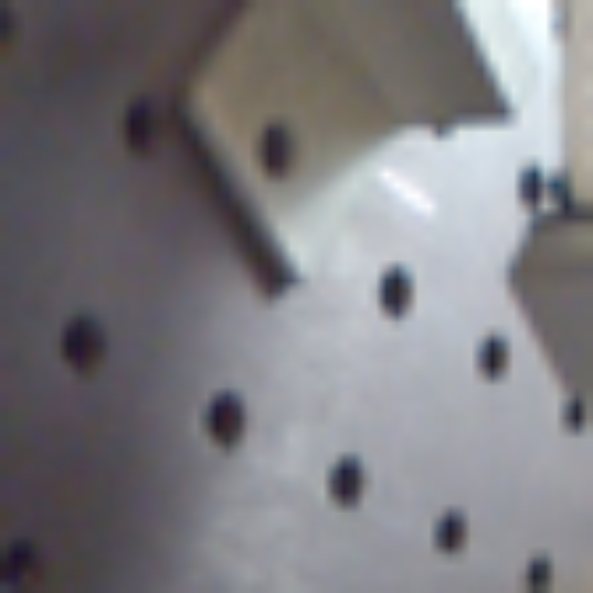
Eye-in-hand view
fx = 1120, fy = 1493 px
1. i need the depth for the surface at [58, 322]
It's roughly 5.8in from the lens.
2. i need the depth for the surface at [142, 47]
It's roughly 6.0in from the lens.
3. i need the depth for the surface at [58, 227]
It's roughly 5.8in from the lens.
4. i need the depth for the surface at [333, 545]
It's roughly 6.9in from the lens.
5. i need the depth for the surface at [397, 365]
It's roughly 7.1in from the lens.
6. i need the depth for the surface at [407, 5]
It's roughly 6.1in from the lens.
